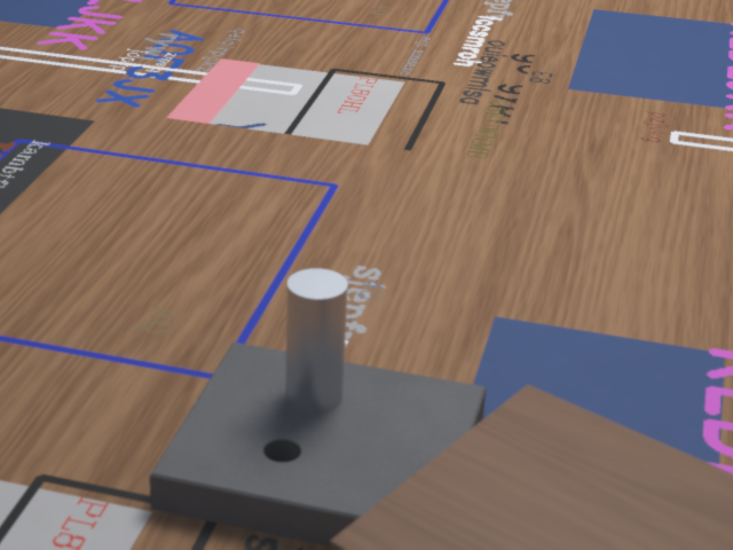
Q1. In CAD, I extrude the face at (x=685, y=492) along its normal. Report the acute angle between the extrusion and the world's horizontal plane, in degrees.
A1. 90°

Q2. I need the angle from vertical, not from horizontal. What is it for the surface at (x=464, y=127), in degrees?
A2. 90°

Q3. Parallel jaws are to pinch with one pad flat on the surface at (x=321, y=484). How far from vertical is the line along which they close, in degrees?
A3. 0°

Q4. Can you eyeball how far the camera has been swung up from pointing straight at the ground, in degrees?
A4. 60°

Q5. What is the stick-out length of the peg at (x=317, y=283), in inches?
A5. 1 inch

